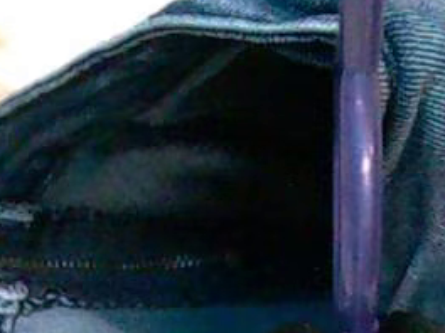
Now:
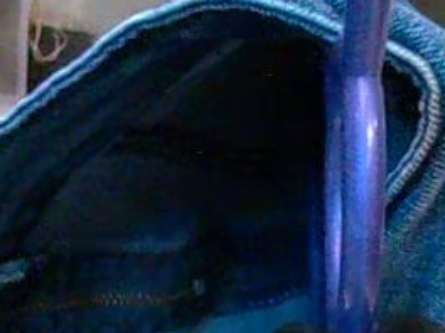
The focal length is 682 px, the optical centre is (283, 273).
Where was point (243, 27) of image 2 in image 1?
on the gripper
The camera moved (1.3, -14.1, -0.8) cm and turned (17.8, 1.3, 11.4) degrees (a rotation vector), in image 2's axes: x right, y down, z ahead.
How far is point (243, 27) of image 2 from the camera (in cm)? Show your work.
In image 1: it moves with the camera, so can't triangulate
Depth by eye ~ 9.7 cm
